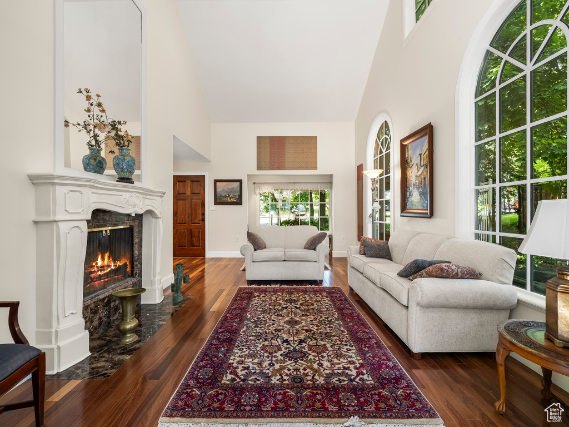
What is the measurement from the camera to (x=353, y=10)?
4453 millimetres

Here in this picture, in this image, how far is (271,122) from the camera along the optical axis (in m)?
6.59

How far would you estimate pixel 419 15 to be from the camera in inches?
146

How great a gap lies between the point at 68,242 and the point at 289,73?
15.7 ft

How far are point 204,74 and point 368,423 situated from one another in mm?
5850

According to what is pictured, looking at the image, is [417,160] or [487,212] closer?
[487,212]

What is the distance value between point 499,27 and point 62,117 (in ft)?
12.1

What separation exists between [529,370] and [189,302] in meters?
3.28

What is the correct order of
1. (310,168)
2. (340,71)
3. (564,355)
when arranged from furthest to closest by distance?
(310,168) → (340,71) → (564,355)

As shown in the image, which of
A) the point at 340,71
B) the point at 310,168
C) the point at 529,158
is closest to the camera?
the point at 529,158

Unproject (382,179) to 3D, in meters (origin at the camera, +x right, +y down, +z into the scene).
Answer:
(1.79, -0.61, 5.03)

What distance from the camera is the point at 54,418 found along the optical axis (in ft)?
4.98

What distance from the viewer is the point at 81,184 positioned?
213 centimetres

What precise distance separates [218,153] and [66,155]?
457 centimetres

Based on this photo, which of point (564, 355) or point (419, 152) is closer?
point (564, 355)

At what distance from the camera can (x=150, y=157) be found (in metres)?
3.53

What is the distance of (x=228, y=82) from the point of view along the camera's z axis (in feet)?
18.2

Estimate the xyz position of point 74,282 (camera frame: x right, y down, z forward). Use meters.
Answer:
(-1.61, 0.53, 2.12)

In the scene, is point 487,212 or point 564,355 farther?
point 487,212

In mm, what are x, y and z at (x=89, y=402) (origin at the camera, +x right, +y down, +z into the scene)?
(-1163, 1127, 1644)

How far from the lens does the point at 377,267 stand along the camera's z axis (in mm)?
3025

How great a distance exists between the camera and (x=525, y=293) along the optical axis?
2.10 m

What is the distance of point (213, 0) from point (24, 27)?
3304mm
